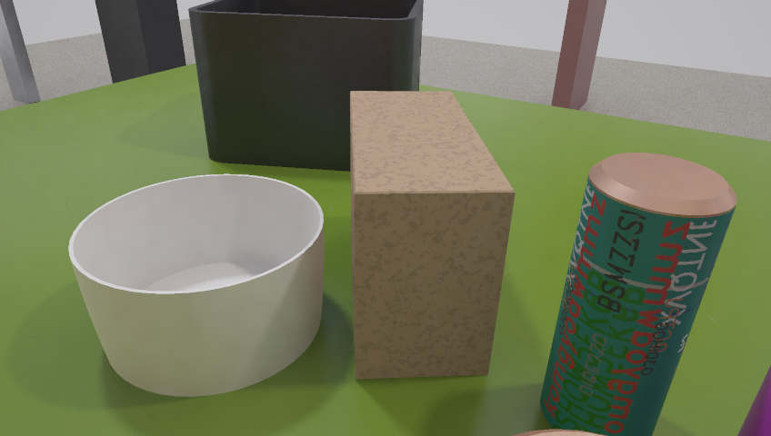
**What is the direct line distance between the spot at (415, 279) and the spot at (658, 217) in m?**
0.114

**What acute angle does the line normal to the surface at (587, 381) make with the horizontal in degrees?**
0

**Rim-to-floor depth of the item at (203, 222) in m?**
0.066

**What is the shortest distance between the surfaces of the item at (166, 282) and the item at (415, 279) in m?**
0.016

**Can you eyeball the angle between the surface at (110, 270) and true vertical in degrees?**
4

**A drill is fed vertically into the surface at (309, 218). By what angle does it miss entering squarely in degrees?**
89

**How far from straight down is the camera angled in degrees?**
62

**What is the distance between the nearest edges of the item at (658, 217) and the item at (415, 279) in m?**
0.029

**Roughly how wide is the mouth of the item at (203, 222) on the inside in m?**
0.129

